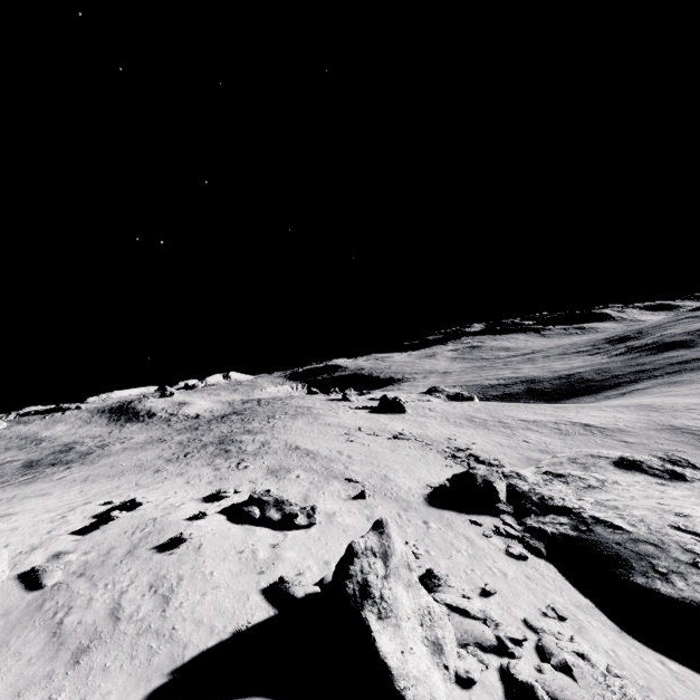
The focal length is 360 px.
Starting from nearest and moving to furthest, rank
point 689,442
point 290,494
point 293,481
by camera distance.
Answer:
point 290,494 → point 293,481 → point 689,442

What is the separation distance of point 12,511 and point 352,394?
5545 cm

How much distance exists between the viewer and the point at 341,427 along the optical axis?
40.8 metres

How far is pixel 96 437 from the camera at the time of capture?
56.0 metres

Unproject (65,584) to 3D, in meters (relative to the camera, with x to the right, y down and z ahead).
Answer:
(-7.83, 6.49, 9.84)

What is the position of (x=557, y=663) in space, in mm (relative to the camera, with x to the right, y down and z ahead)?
(5538, 8407, 9530)

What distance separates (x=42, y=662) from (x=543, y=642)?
1271 cm

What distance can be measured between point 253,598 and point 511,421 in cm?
4679

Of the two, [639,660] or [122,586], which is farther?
[639,660]

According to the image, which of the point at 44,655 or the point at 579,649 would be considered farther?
the point at 579,649

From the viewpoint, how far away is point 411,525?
17.0 meters

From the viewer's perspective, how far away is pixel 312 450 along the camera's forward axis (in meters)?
29.9

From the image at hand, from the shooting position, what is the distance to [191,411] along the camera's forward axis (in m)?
71.7

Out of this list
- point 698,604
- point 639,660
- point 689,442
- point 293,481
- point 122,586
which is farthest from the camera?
point 689,442

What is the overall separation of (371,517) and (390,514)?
1.32m

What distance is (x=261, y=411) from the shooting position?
187ft

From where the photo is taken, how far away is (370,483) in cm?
2205

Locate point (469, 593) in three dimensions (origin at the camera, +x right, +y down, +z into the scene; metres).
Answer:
(4.17, 8.55, 12.49)

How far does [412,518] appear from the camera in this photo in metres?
17.9

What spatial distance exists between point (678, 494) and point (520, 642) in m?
19.7

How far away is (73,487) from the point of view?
22.2m

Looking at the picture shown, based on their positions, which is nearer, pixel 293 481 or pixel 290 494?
pixel 290 494

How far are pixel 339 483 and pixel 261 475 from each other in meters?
5.10
